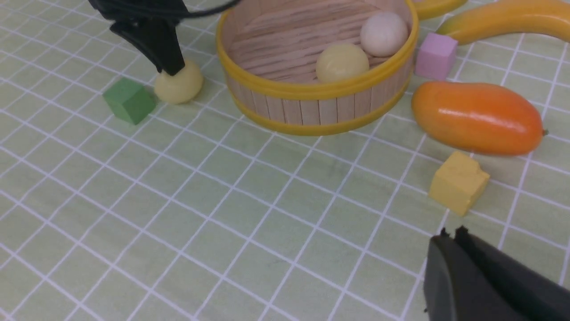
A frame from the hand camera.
Prompt: Depth to the green cube, please. I need it in cm. No need to be exact. Spell it out.
Response: forty-five centimetres

Prompt: Let me know whether the green cube exceeds 2 centimetres in width. Reply YES or NO.
Response: YES

